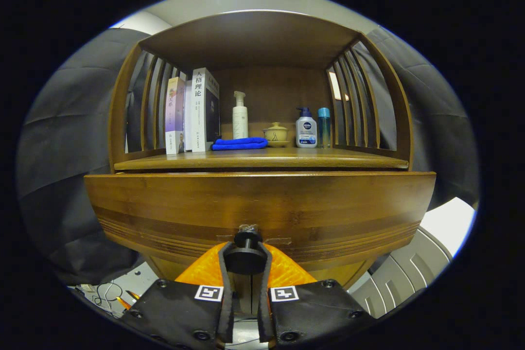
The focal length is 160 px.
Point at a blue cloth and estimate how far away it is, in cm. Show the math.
Location: (252, 142)
Edge pixels: (212, 144), (267, 142)
Apparent span = √((267 - 212)² + (144 - 142)²) = 55 px
True span ≈ 13.6 cm
Distance = focal length · true span / apparent span = 160 · 13.6 / 55 = 39.6 cm
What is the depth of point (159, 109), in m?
0.347
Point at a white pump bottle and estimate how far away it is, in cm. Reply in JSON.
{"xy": [239, 111], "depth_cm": 40.9}
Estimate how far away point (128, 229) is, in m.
0.191
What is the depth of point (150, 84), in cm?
28.6
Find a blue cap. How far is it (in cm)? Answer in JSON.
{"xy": [323, 111], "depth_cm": 39.4}
